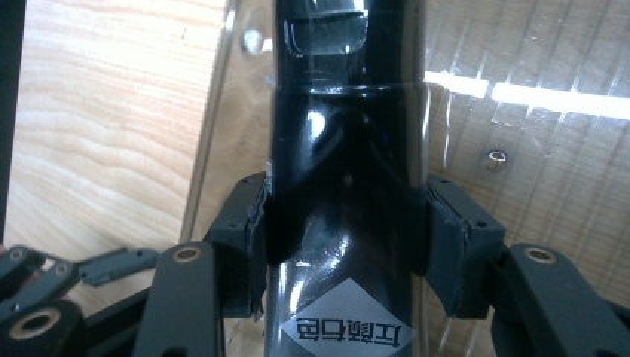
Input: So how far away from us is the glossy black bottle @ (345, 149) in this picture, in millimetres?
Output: About 69 millimetres
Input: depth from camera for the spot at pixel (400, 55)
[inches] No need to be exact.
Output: About 3 inches
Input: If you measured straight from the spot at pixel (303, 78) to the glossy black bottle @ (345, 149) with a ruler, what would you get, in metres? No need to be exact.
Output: About 0.02 metres
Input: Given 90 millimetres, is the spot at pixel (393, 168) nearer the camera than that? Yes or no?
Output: Yes
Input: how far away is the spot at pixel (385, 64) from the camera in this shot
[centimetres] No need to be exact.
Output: About 7 centimetres
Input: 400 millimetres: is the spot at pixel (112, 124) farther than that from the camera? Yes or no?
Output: No
